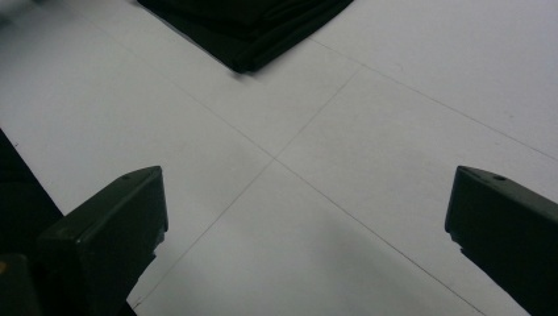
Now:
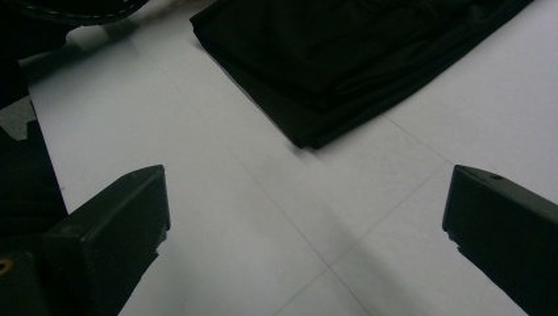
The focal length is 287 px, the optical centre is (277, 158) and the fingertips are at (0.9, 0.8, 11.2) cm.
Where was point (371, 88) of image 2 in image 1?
[294, 14]
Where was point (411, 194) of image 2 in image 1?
[336, 94]
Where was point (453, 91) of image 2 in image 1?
[364, 12]
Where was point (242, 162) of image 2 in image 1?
[191, 94]
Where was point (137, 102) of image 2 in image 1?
[81, 59]
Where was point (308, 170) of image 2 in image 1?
[250, 90]
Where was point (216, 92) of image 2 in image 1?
[158, 41]
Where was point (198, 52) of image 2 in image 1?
[135, 8]
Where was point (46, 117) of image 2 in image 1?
out of view
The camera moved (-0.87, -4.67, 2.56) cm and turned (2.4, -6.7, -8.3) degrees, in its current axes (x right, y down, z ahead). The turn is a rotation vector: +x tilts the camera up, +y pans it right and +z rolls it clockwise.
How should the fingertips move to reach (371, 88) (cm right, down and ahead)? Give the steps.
In image 1: (294, 14)
Lens distortion: small
Corrected for the turn = (294, 14) rotated by (-2.4, 6.7, 8.3) degrees = (347, 33)
Shift in y = 33 - 88 = -55 px
Pixels from centre = 33 - 158 = -125 px
Depth = (focal length * move down - pixels from centre * move ahead) / shift = (287 * (-4.67) - (-125) * 2.56) / (-55) = (-1340.29 - (-320)) / (-55) = -1020.29 / (-55) = 18.6 cm
Right of the camera = (x - centre x) * depth / focal length = (371 - 277) * 18.6 / 287 = 6.1 cm
Down from the camera = (y - centre y) * depth / focal length = (88 - 158) * 18.6 / 287 = -4.5 cm
From the fingertips = (right, down, depth) - fingertips = (6.1, -4.5, 18.6) - (0.9, 0.8, 11.2) = (5.2, -5.3, 7.4) cm
Between the fingers? no
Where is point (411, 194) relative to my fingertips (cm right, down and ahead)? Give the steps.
In image 1: (336, 94)
Lens distortion: small
Corrected for the turn = (336, 94) rotated by (-2.4, 6.7, 8.3) degrees = (379, 116)
Shift in y = 116 - 194 = -78 px
Pixels from centre = 116 - 158 = -42 px
Depth = (focal length * move down - pixels from centre * move ahead) / shift = (287 * (-4.67) - (-42) * 2.56) / (-78) = (-1340.29 - (-107.52)) / (-78) = -1232.77 / (-78) = 15.8 cm
Right of the camera = (x - centre x) * depth / focal length = (411 - 277) * 15.8 / 287 = 7.4 cm
Down from the camera = (y - centre y) * depth / focal length = (194 - 158) * 15.8 / 287 = 2.0 cm
From the fingertips = (right, down, depth) - fingertips = (7.4, 2.0, 15.8) - (0.9, 0.8, 11.2) = (6.5, 1.2, 4.6) cm
Between the fingers? no
